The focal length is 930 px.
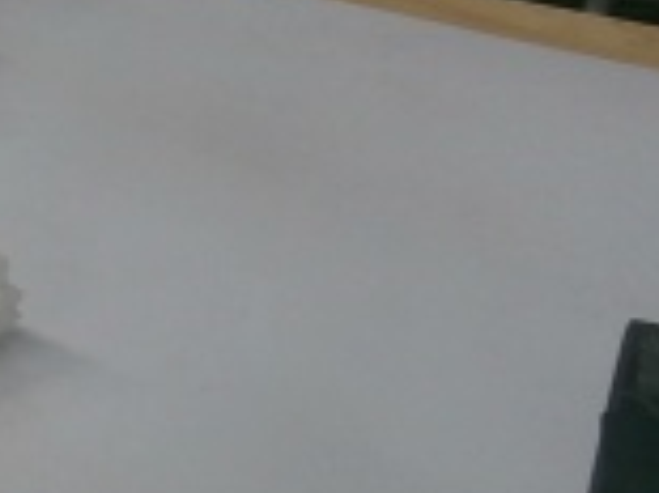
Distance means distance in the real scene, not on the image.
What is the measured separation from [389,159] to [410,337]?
0.321 ft

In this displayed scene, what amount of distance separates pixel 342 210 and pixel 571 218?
7.3 cm

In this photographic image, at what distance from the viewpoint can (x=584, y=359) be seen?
0.883ft

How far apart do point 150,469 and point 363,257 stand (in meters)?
0.107

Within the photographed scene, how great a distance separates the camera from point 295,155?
0.345 metres

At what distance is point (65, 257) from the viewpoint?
11.10 inches

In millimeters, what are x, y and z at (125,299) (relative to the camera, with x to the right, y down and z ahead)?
(-60, 15, 268)

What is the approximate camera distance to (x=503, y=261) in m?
0.302

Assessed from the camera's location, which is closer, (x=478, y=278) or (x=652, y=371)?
(x=652, y=371)

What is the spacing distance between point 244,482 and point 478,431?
0.201 feet

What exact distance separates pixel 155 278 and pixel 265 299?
34 mm

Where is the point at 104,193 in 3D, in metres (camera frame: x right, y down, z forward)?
(-0.077, -0.019, 0.314)

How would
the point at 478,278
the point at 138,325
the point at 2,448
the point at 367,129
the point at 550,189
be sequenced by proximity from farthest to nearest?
the point at 367,129 > the point at 550,189 > the point at 478,278 > the point at 138,325 > the point at 2,448

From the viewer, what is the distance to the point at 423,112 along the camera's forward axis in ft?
1.240

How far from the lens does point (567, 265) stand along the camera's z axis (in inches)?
11.97

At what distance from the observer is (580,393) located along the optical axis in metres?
0.258

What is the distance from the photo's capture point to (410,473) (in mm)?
227

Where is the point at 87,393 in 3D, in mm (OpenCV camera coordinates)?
(-63, 38, 235)

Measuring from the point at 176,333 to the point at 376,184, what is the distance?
0.342 feet

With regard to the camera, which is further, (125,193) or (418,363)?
(125,193)

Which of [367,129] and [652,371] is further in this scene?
[367,129]

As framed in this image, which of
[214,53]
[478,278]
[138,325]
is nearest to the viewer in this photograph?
[138,325]

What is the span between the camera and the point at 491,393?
9.99 inches
